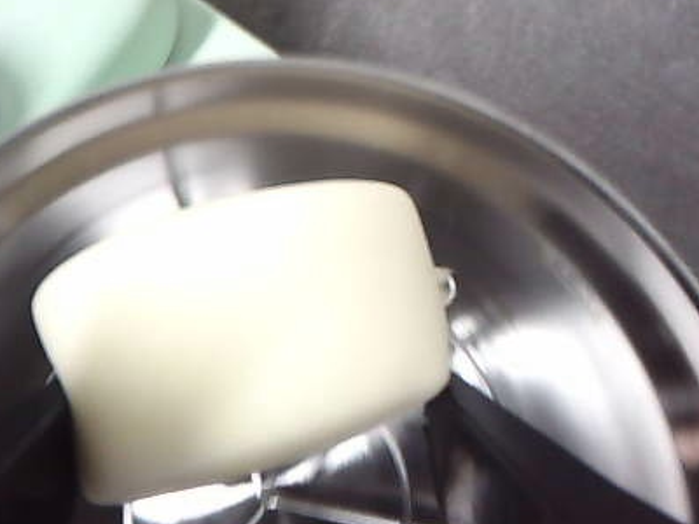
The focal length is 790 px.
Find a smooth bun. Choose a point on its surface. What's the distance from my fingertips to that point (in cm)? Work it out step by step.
Where the fingertips would meet: at (259, 394), depth: about 12.3 cm
Smooth bun: at (249, 332), depth: about 9.5 cm
Forward = object depth - fingertip depth = 9.5 - 12.3 = -2.8 cm
Right of the fingertips: about -0.1 cm
Down from the fingertips: about -1.4 cm
Straight-line distance = sqrt(forward^2 + right^2 + down^2) = sqrt((-2.8)^2 + (-0.1)^2 + (-1.4)^2) = 3.1 cm
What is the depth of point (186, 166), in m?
0.139
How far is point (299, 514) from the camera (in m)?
0.166
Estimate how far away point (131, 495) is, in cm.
10.0
